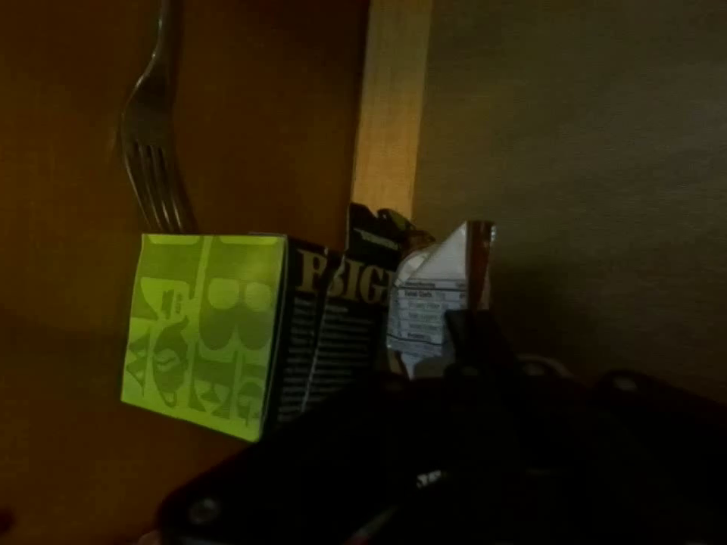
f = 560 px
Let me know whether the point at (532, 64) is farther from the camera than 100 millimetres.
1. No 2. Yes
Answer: 2.
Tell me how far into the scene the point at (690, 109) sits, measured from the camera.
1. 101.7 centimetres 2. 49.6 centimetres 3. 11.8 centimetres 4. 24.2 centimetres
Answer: 4.
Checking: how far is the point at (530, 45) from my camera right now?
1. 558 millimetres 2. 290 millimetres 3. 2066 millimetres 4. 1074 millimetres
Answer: 2.
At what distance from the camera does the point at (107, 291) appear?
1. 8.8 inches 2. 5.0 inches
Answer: 1.
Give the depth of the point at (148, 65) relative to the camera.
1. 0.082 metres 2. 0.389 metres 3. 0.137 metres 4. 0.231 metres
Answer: 4.
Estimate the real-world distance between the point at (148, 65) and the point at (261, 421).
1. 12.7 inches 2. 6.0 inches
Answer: 2.
